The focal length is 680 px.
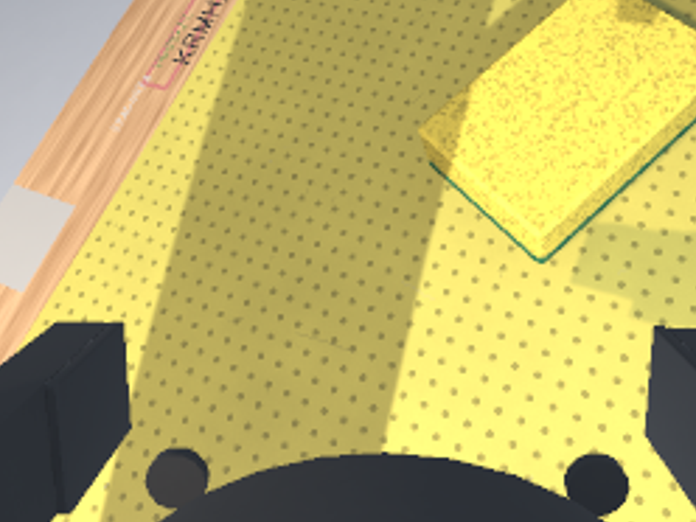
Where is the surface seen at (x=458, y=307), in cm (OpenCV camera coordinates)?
(4.7, 1.8, 28.2)

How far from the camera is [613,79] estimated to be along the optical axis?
0.866 ft

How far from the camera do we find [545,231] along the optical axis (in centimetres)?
25.1

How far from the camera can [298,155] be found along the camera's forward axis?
1.084 feet

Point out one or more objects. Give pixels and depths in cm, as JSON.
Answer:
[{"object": "sponge", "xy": [573, 113], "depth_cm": 26.3}]

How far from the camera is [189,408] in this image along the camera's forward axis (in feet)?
0.983

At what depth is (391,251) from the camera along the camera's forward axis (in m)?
0.299

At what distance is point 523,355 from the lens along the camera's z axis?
268mm

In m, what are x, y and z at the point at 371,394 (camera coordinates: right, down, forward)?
(0.011, 0.053, 0.280)

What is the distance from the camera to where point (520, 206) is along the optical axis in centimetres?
25.6

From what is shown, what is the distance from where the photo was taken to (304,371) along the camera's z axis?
0.955 feet
